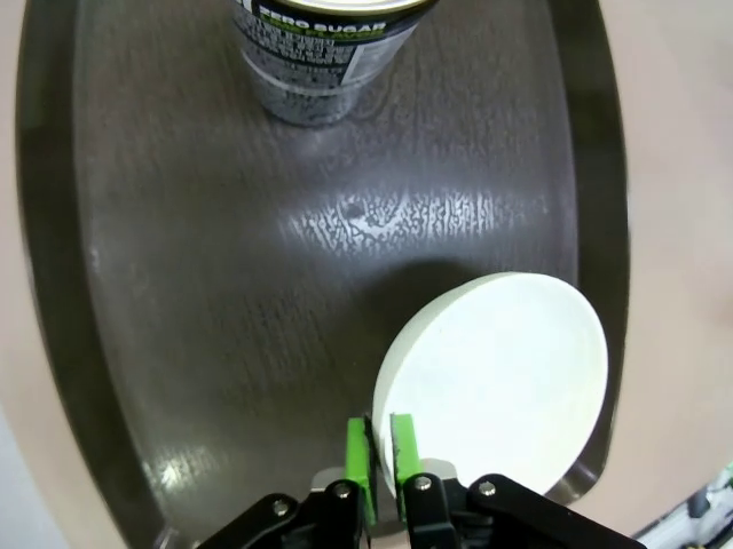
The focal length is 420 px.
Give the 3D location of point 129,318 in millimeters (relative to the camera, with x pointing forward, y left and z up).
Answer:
(165, 105, -17)

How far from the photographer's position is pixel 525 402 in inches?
5.92

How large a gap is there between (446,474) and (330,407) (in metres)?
0.100

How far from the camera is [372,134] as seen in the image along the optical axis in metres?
0.174

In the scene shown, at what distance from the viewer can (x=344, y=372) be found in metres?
0.190

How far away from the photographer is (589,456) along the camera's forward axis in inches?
8.80

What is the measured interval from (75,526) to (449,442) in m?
0.228

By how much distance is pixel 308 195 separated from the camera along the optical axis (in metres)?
0.173

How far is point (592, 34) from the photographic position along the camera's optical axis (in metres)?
0.171

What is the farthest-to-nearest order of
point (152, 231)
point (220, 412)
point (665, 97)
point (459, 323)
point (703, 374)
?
point (703, 374)
point (665, 97)
point (220, 412)
point (152, 231)
point (459, 323)

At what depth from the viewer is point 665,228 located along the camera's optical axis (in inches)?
8.93

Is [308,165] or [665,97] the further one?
[665,97]

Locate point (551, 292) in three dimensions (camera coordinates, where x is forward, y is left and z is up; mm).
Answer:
(138, -66, -4)

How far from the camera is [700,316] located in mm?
253

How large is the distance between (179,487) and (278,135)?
0.595 ft

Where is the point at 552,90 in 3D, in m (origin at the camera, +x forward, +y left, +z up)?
(0.190, -0.099, 0.101)

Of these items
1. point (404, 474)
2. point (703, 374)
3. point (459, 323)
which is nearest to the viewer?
point (404, 474)

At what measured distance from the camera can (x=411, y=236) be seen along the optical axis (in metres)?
0.186

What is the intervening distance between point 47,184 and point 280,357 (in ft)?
0.434

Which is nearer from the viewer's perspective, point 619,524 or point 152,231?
point 152,231

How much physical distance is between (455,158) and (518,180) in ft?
0.119

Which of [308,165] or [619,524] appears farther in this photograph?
[619,524]

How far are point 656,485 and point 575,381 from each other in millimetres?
270
